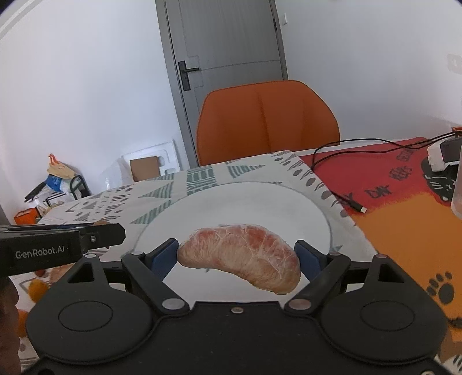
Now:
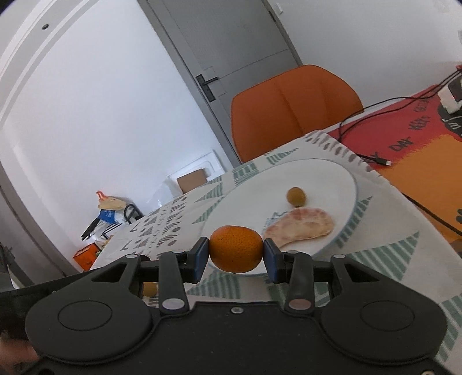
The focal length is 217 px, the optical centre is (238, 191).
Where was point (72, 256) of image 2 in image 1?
[12, 216]
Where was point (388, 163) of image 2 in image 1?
[363, 210]
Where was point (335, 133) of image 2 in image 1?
[308, 159]
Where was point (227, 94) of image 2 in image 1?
[203, 88]
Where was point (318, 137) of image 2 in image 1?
[289, 159]
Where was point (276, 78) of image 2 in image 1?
[259, 85]
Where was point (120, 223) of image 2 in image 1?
[64, 193]
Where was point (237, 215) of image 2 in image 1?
[181, 230]
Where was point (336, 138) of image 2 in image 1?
[309, 165]
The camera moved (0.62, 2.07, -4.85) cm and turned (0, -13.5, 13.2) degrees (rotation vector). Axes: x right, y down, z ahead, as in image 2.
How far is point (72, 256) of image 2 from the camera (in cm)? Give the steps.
Match in image 1: (12, 216)
Lens distortion: too large to triangulate
Estimated depth ~ 205.8 cm
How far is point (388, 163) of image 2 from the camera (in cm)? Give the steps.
Match in image 1: (363, 210)
Lens distortion: too large to triangulate
Estimated depth ~ 26.1 cm
